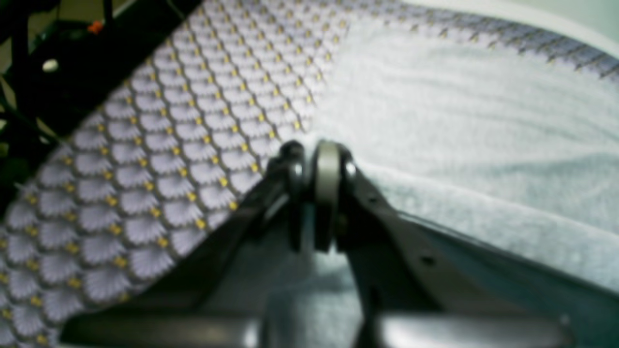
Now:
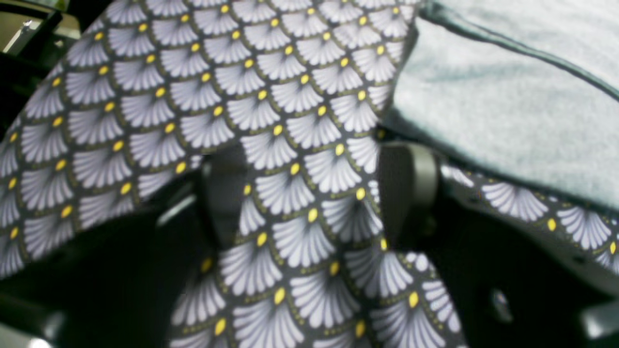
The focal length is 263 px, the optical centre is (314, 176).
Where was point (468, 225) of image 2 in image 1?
on the gripper
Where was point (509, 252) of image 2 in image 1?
on the gripper
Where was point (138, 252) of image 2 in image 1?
on the gripper
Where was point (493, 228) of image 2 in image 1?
on the gripper
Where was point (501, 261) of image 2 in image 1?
on the gripper
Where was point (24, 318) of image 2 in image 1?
on the gripper
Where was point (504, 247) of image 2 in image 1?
on the gripper
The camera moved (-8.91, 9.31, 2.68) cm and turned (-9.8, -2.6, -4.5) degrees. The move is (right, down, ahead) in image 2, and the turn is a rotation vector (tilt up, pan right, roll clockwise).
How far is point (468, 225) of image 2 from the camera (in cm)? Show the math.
Match in image 1: it moves with the camera, so can't triangulate
Estimated depth ≈ 7.0 cm
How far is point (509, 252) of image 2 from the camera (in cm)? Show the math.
Match in image 1: it moves with the camera, so can't triangulate
Estimated depth ≈ 5.8 cm
